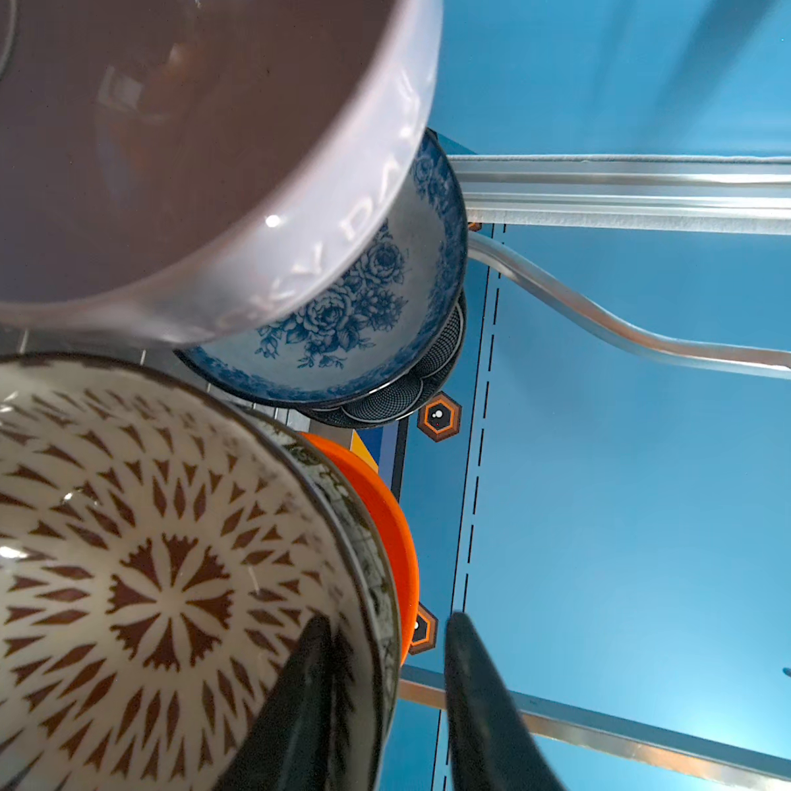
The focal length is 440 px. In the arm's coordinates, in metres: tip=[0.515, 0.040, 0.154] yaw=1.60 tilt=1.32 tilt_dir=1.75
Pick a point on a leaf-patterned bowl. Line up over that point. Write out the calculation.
Leaf-patterned bowl: pixel (90, 556)
Where the gripper would land: (78, 566)
Offset right in the picture ≈ 0.003 m
Offset up in the picture ≈ 0.001 m
Picture right, in the arm's axes = (cos(yaw), sin(yaw)) = (cos(1.60), sin(1.60)) = (-0.029, 1.000)
Picture up, in the arm's axes = (-sin(yaw), cos(yaw)) = (-1.000, -0.029)
Move = offset right · picture right + offset up · picture up = 0.003 · (-0.029, 1.000) + 0.001 · (-1.000, -0.029) = (-0.001, 0.003) m
Goal = tip + move = (0.515, 0.040) + (-0.001, 0.003) = (0.514, 0.043) m
Length of the move = √((-0.001)² + 0.003²) = 0.003 m
Already lined up (within 0.02 m)? 0.003 < 0.02, so yes
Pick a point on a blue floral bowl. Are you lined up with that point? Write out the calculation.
Blue floral bowl: pixel (358, 336)
Where the gripper would land: (78, 566)
Offset right in the picture ≈ 0.109 m
Offset up in the picture ≈ 0.037 m
Picture right, in the arm's axes = (cos(yaw), sin(yaw)) = (cos(1.60), sin(1.60)) = (-0.029, 1.000)
Picture up, in the arm's axes = (-sin(yaw), cos(yaw)) = (-1.000, -0.029)
Move = offset right · picture right + offset up · picture up = 0.109 · (-0.029, 1.000) + 0.037 · (-1.000, -0.029) = (-0.040, 0.108) m
Goal = tip + move = (0.515, 0.040) + (-0.040, 0.108) = (0.475, 0.148) m
Length of the move = √((-0.040)² + 0.108²) = 0.115 m
Lined up (within 0.02 m)? 0.115 ≥ 0.02, so no
